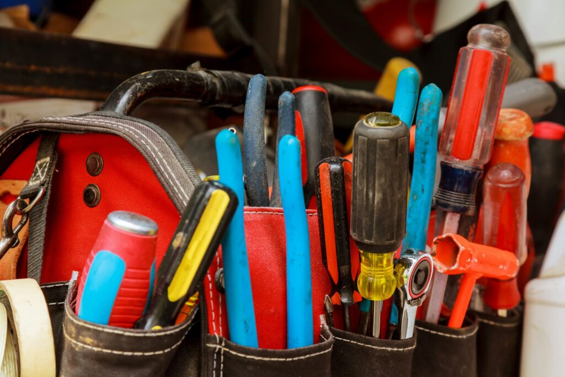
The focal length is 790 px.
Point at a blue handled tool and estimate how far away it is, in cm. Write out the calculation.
Location: (236, 246)
Edges: (228, 129), (243, 345)
Size in pixels = sqrt((243 - 228)^2 + (345 - 129)^2) = 217 px
Real size: about 12.8 cm
Distance = focal length * real size / size in pixels = 790 * 12.8 / 217 = 46.6 cm
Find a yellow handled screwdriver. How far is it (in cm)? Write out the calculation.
Location: (379, 204)
Edges: (374, 336), (381, 112)
Size in pixels = sqrt((381 - 374)^2 + (336 - 112)^2) = 224 px
Real size: about 13.2 cm
Distance = focal length * real size / size in pixels = 790 * 13.2 / 224 = 46.6 cm
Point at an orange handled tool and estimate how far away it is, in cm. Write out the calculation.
Location: (337, 232)
Edges: (330, 157), (347, 330)
Size in pixels = sqrt((347 - 330)^2 + (330 - 157)^2) = 174 px
Real size: about 11.3 cm
Distance = focal length * real size / size in pixels = 790 * 11.3 / 174 = 51.3 cm
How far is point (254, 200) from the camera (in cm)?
55.9
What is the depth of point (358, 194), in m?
0.47
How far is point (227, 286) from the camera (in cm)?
47.1
